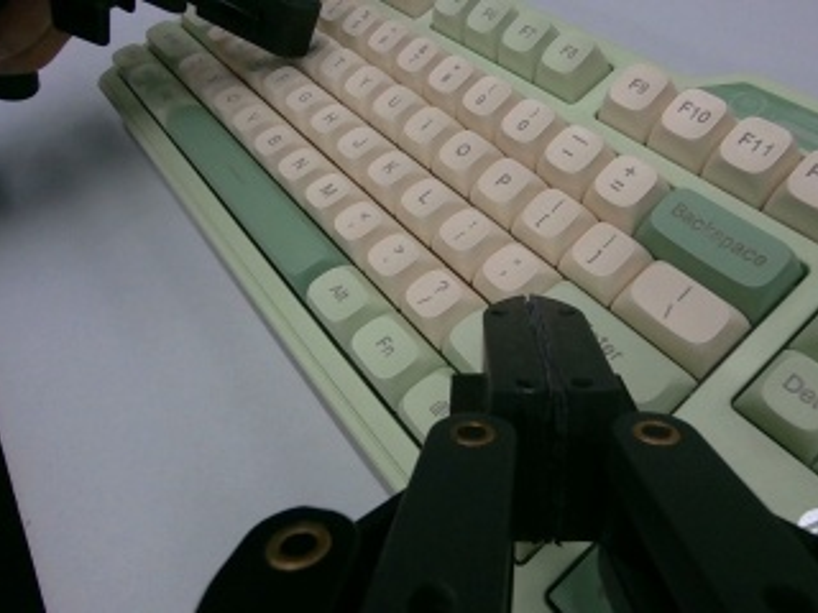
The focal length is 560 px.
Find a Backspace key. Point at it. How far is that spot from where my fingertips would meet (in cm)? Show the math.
Where the fingertips would meet: at (523, 338), depth: about 11.2 cm
Backspace key: at (719, 251), depth: about 13.0 cm
Forward = object depth - fingertip depth = 13.0 - 11.2 = 1.8 cm
Right of the fingertips: about 4.7 cm
Down from the fingertips: about -1.9 cm
Distance = sqrt(forward^2 + right^2 + down^2) = sqrt(1.8^2 + 4.7^2 + (-1.9)^2) = 5.4 cm
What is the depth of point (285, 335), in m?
0.159
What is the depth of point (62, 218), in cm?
24.6
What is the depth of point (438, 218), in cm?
15.9
